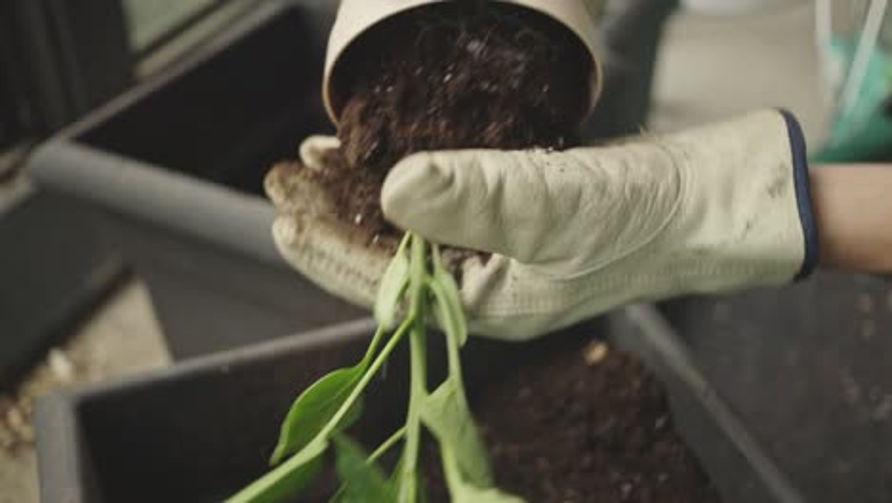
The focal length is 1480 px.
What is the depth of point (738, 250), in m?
0.616
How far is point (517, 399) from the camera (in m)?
0.750
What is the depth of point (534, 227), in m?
0.562
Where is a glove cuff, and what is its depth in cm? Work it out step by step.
Pixel: (803, 197)
Edges: (788, 111), (810, 273)
Size in pixels = √((810 − 788)² + (273 − 111)²) = 163 px
Actual size ≈ 6.9 cm
Depth = focal length × actual size ÷ size in pixels = 1480 × 6.9 ÷ 163 = 62.7 cm
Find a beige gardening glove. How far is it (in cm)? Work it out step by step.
Pixel: (586, 221)
Edges: (281, 248), (807, 202)
Size in pixels = √((807 − 281)² + (248 − 202)²) = 528 px
Actual size ≈ 21.9 cm
Depth = focal length × actual size ÷ size in pixels = 1480 × 21.9 ÷ 528 = 61.4 cm
